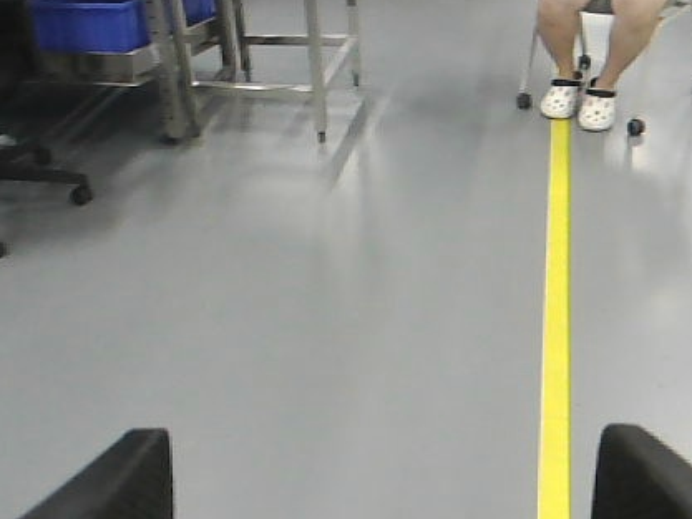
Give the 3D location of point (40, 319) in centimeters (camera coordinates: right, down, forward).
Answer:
(-64.7, 12.8, 178.3)

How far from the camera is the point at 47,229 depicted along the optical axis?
7.029 ft

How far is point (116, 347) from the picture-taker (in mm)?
1942

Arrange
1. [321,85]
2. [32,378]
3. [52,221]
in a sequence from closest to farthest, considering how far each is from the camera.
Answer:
[32,378], [52,221], [321,85]

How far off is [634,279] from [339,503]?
1.03 m

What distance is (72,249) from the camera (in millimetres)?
2043

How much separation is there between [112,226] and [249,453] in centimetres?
81.4

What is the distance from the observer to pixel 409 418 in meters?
1.68

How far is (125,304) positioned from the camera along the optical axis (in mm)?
2093

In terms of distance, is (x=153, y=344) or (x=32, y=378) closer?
(x=32, y=378)

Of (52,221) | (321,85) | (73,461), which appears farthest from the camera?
(321,85)

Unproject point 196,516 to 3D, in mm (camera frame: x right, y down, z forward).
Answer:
(-270, 468, 1496)

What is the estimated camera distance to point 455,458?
5.163 feet

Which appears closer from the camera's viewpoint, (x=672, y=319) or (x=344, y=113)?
(x=672, y=319)

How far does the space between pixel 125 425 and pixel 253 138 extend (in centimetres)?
147.4

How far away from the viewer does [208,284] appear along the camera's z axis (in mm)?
2154

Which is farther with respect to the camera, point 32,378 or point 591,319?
point 591,319

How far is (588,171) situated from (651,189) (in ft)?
0.70

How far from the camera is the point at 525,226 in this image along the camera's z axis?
2329 millimetres

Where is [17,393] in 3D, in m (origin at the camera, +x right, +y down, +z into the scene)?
(-0.614, 0.253, 1.571)

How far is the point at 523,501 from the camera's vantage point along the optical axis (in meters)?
1.47

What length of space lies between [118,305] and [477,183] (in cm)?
115.3

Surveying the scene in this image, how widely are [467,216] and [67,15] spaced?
1.20m
